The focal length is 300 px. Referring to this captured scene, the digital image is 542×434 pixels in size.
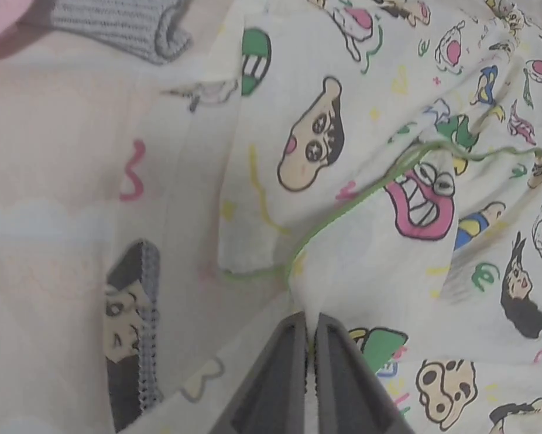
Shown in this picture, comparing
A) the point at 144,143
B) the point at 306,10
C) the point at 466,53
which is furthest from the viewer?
the point at 466,53

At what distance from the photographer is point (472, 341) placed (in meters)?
0.12

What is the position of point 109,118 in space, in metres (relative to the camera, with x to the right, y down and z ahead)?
(-0.069, -0.039, 0.117)

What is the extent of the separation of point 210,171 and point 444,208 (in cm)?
9.6

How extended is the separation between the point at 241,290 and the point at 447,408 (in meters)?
0.11

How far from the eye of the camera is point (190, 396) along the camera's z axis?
3.82 inches

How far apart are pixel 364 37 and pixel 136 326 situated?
16.4 cm

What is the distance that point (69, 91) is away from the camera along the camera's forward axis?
0.11 metres

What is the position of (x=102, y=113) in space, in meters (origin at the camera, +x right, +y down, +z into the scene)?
(-0.073, -0.041, 0.116)

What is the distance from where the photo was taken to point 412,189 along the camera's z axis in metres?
0.12

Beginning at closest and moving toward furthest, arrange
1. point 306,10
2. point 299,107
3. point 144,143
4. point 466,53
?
1. point 144,143
2. point 299,107
3. point 306,10
4. point 466,53

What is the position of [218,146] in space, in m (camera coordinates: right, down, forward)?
(-0.019, -0.025, 0.106)

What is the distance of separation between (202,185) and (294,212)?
3.8 centimetres

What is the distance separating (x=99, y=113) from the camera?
0.12 m

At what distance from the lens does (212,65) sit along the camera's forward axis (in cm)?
13.4

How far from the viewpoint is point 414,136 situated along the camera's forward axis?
0.485ft

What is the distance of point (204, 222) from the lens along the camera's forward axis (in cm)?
10.9

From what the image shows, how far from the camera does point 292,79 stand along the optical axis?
11.3 cm

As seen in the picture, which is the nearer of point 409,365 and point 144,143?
point 144,143

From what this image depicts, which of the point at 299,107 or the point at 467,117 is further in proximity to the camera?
the point at 467,117

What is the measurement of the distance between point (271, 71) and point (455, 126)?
0.12 m

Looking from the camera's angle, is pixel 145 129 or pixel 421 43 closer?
pixel 145 129

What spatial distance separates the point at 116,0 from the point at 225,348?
0.16 metres
